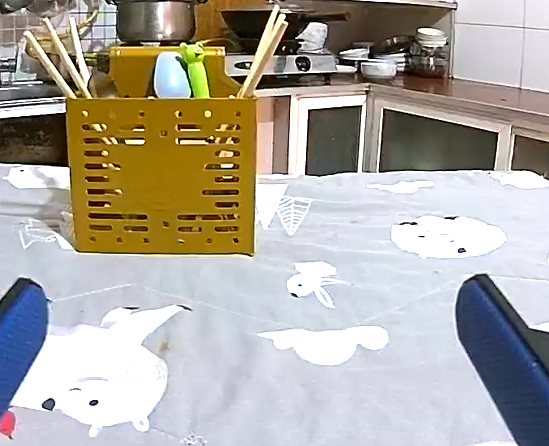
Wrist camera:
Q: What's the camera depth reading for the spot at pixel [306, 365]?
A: 286 millimeters.
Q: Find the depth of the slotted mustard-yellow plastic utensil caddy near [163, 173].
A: 392 millimeters.
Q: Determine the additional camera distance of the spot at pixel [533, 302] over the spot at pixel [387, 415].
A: 97 millimeters.
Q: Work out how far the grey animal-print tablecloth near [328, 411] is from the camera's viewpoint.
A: 249 millimeters.
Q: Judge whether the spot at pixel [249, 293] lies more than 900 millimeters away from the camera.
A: No.
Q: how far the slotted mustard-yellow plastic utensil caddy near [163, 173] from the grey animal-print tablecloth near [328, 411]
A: 231 millimeters.
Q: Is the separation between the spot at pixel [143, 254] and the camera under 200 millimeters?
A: No.
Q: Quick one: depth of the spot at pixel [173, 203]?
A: 402 millimeters.
